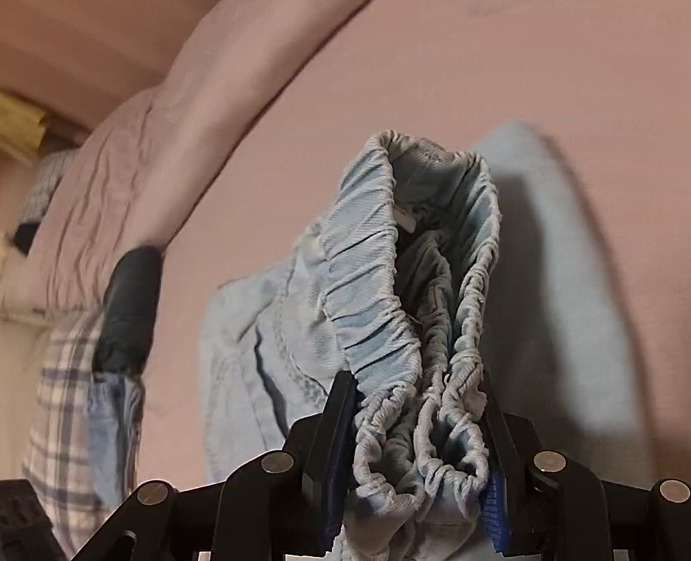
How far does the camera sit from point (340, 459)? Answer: 8.5 cm
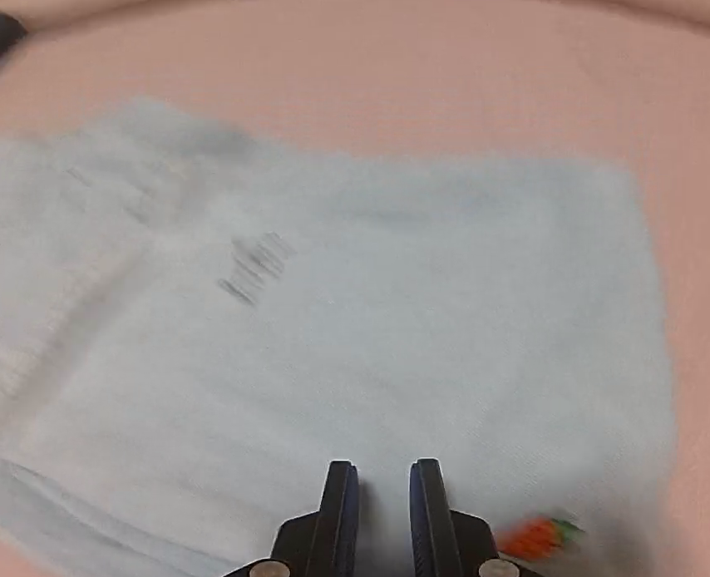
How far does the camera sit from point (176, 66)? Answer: 39.6 cm
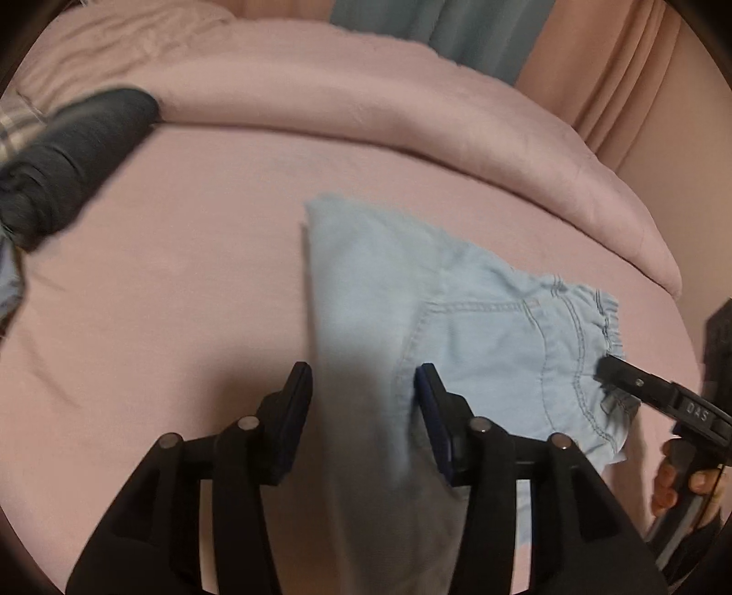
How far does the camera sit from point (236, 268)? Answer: 18.1 cm
